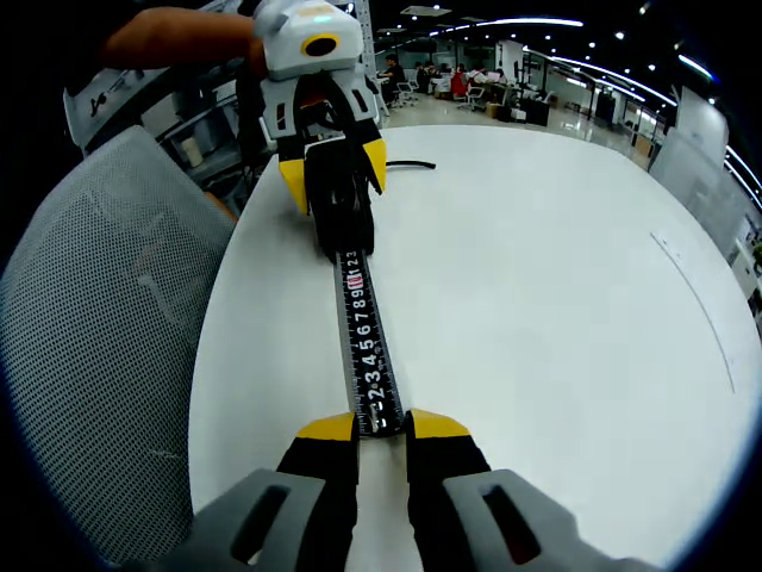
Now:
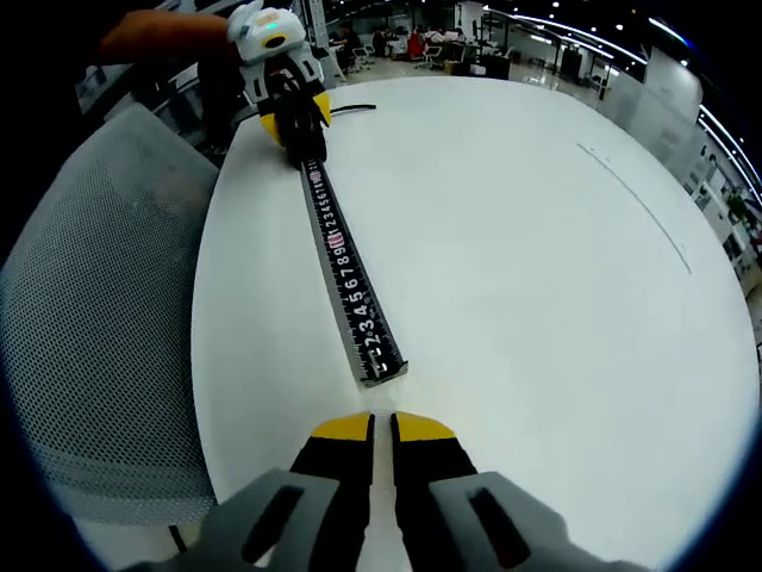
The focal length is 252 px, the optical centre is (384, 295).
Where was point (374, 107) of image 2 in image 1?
[429, 166]
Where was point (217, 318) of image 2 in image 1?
[219, 480]
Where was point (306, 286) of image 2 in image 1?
hidden
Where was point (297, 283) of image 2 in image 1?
hidden
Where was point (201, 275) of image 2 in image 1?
[197, 404]
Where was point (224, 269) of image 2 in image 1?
[225, 412]
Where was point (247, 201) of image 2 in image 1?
[259, 299]
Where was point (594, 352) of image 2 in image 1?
out of view
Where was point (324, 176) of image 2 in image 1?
[370, 295]
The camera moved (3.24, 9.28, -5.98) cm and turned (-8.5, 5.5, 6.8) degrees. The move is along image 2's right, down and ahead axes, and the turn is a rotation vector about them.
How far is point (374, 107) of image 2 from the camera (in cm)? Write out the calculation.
Match in image 1: (429, 166)
Lens distortion: too large to triangulate
Estimated depth: about 34.2 cm
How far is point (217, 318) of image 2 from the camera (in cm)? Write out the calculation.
Match in image 1: (219, 480)
Lens distortion: too large to triangulate
Estimated depth: about 16.5 cm
